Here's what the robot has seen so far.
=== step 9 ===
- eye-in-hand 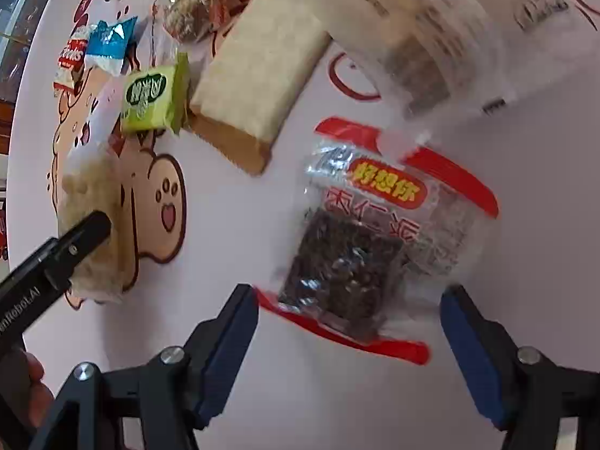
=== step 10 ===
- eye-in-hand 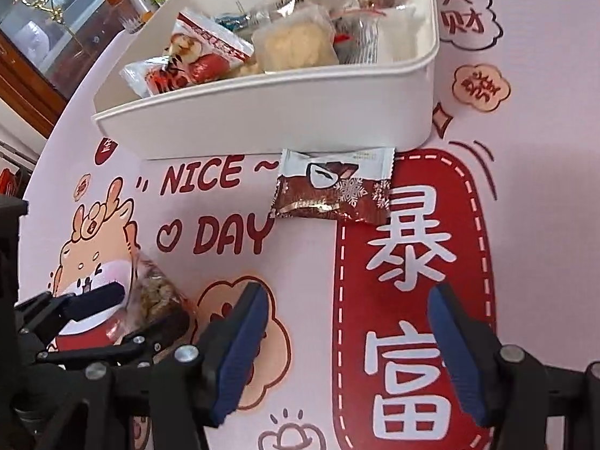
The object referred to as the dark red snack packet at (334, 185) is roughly eight centimetres long.
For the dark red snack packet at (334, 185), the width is four centimetres.
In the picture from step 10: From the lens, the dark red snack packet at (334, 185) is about twenty-one centimetres away.
